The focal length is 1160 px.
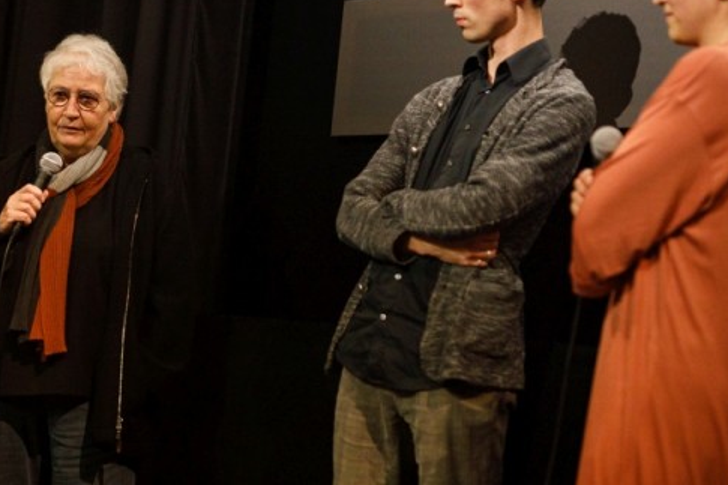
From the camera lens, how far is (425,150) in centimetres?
253

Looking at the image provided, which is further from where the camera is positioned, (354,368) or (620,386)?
(354,368)

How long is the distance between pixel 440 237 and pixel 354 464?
51 centimetres

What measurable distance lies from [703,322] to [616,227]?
0.20 m

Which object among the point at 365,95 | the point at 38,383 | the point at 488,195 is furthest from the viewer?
the point at 365,95

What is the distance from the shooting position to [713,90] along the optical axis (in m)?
1.88

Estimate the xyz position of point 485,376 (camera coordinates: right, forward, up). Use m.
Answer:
(0.23, 2.25, -0.26)

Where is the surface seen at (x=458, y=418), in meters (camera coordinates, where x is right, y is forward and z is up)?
(0.18, 2.27, -0.34)

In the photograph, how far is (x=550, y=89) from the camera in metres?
2.38

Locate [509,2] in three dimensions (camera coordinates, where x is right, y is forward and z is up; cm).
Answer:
(30, 247, 50)

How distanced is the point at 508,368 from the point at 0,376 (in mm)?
1195

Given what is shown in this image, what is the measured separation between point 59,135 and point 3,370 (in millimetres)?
583

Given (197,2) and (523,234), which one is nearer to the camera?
(523,234)

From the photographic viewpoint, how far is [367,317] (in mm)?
2415

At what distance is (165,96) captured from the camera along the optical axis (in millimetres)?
3457

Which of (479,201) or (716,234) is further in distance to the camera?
(479,201)

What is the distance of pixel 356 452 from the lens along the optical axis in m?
2.42

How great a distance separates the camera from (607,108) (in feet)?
9.11

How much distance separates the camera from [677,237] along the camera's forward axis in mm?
1920

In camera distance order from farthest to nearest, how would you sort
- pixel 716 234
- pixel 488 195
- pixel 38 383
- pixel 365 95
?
pixel 365 95, pixel 38 383, pixel 488 195, pixel 716 234

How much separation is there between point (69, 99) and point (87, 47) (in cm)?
16

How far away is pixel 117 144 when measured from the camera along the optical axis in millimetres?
2875

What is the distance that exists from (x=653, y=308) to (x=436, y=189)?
0.59 meters
